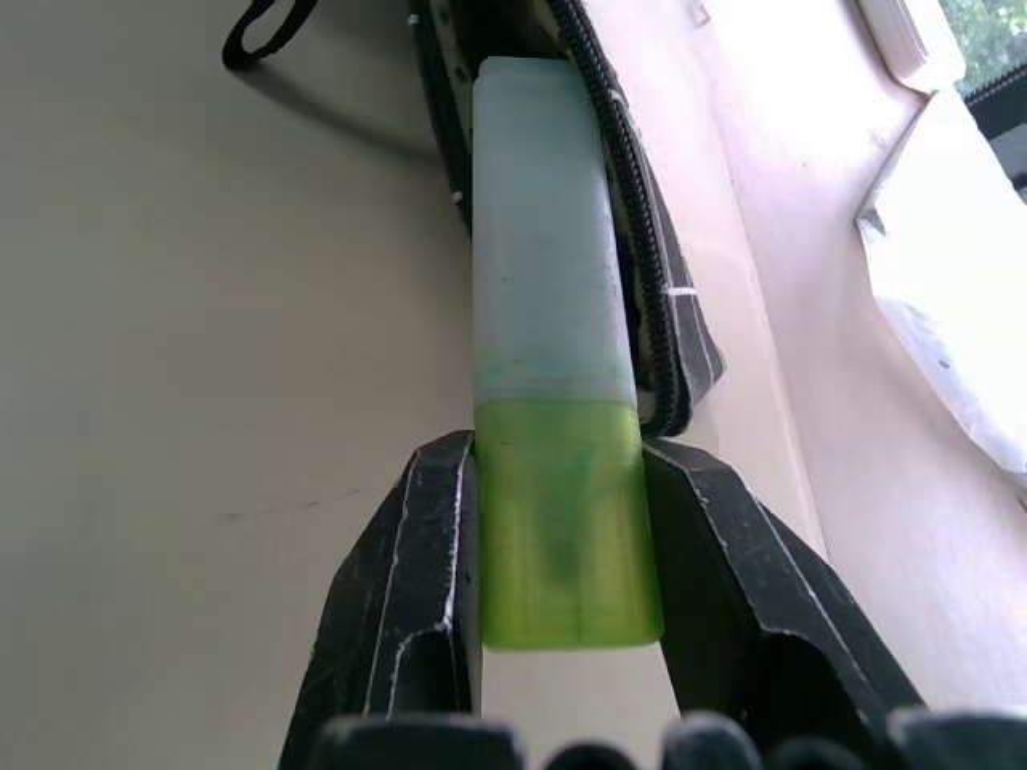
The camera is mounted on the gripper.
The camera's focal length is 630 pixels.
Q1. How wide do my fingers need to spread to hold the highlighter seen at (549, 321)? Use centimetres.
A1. 2.4cm

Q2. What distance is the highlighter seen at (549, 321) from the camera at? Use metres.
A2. 0.098m

